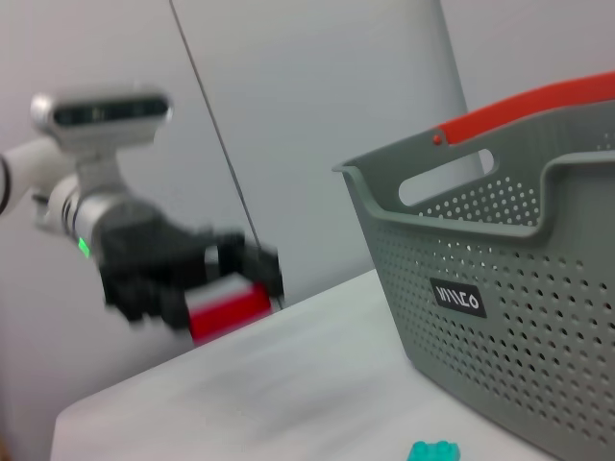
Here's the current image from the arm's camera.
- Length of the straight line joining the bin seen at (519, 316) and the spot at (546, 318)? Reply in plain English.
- The distance separating the bin seen at (519, 316) and the spot at (546, 318) is roughly 2.2 centimetres.
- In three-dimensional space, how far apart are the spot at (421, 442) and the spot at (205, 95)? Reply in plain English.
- From the spot at (421, 442) to the spot at (205, 95) it is 55.6 centimetres.
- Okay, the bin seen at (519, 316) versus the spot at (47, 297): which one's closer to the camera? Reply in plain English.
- Of the bin seen at (519, 316) and the spot at (47, 297), the shallower in depth is the bin seen at (519, 316).
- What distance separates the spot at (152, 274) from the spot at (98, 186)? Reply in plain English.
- The distance separating the spot at (152, 274) and the spot at (98, 186) is roughly 10.7 centimetres.
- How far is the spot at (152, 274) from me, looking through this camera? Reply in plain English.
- The picture puts the spot at (152, 274) at a depth of 40.7 centimetres.
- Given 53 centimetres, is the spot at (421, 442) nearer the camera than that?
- Yes
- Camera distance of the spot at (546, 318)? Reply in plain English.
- In this image, the depth of the spot at (546, 318) is roughly 31.3 centimetres.
